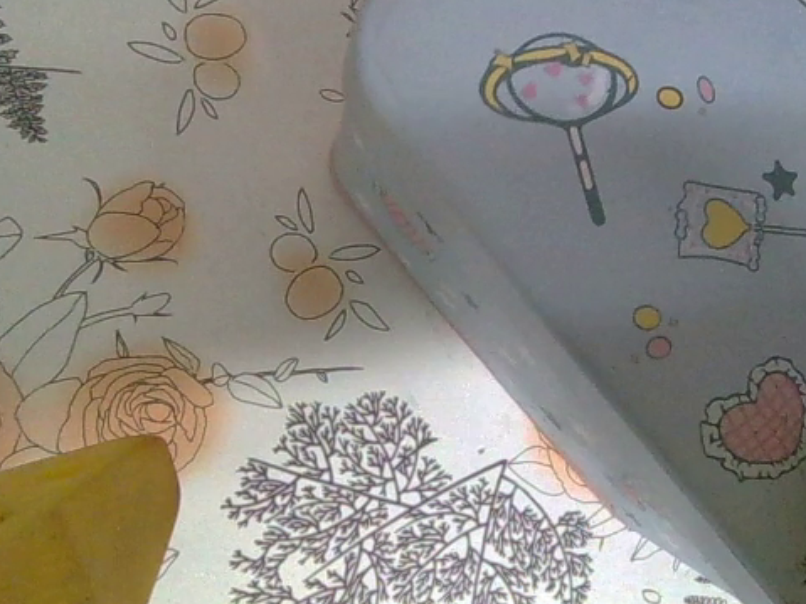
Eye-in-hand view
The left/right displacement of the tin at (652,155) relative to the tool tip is 20mm to the right.
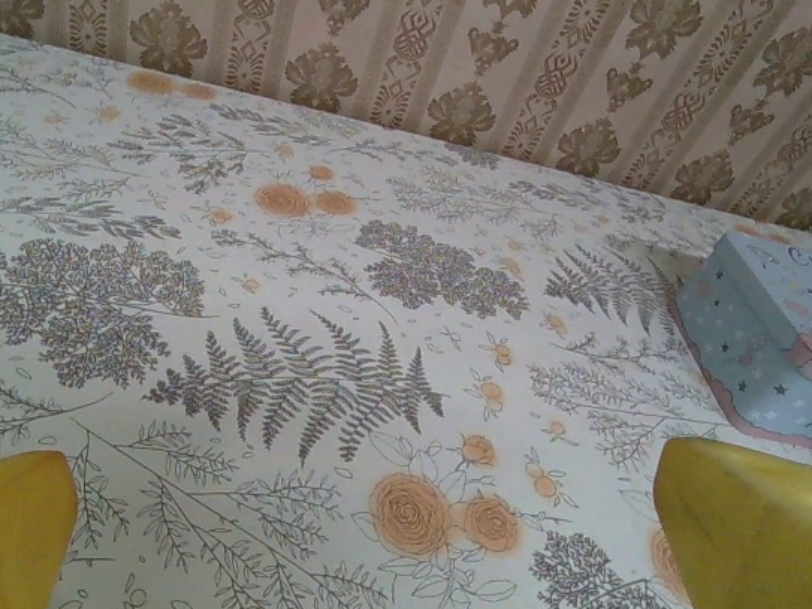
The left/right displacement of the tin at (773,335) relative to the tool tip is 260mm to the right.
